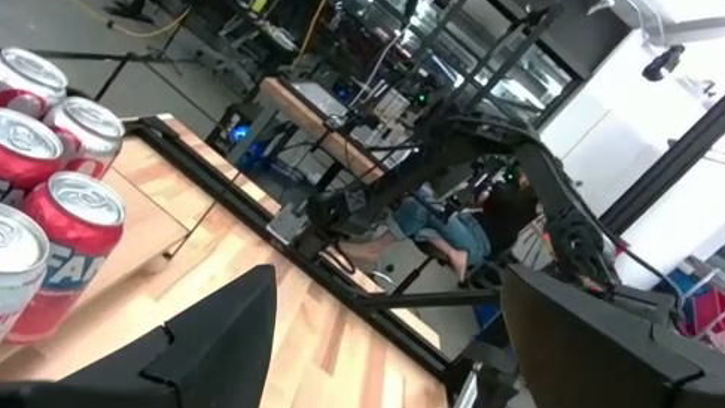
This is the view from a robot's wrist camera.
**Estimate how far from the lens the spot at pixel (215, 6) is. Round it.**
roughly 3.84 m

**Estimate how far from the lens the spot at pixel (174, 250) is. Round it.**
roughly 0.67 m

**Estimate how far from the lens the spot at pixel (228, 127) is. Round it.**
roughly 2.80 m

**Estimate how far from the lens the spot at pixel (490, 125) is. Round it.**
roughly 0.71 m

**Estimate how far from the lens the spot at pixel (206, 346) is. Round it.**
roughly 0.07 m

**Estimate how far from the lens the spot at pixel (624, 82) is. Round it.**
roughly 4.38 m

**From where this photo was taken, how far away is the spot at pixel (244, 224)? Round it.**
roughly 0.89 m

